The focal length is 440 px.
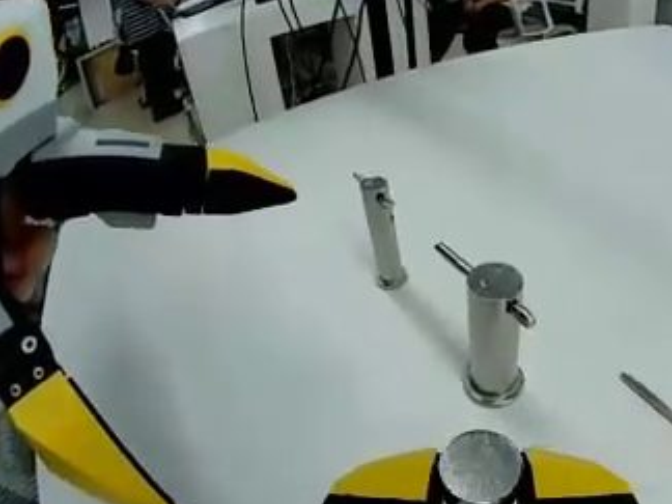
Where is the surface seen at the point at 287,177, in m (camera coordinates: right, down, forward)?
(-0.043, -0.063, 0.372)

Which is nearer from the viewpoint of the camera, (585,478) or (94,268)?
(585,478)

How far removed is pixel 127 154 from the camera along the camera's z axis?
0.600 ft

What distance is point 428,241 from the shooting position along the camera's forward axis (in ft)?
0.870

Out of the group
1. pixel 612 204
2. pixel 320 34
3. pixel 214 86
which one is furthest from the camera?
pixel 320 34

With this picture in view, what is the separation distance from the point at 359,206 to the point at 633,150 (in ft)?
0.767

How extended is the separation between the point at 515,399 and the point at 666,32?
92.4 cm

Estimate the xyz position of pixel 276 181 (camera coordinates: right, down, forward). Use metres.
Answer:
(-0.030, -0.034, 0.212)

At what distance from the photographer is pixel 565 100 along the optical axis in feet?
1.304

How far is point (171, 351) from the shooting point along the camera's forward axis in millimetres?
244

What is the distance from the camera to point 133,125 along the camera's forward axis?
3385mm

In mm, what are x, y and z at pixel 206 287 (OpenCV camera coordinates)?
(-86, 22, 281)

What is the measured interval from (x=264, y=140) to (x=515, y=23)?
2.175m

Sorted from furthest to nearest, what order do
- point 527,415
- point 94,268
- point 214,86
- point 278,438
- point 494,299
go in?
1. point 214,86
2. point 94,268
3. point 278,438
4. point 527,415
5. point 494,299

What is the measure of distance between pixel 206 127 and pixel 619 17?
2802mm

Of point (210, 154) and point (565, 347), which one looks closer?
point (565, 347)

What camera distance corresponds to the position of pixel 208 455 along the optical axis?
0.608 feet

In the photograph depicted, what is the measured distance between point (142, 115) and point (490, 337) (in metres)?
4.096

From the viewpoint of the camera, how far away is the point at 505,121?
37.8 cm

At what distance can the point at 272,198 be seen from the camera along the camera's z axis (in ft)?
0.700

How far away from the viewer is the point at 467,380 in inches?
7.10

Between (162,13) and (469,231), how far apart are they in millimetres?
3484
